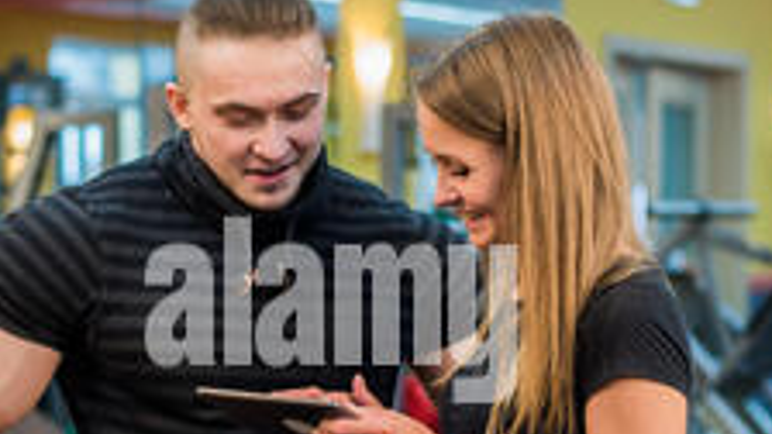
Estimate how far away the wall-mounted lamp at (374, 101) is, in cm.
607.0
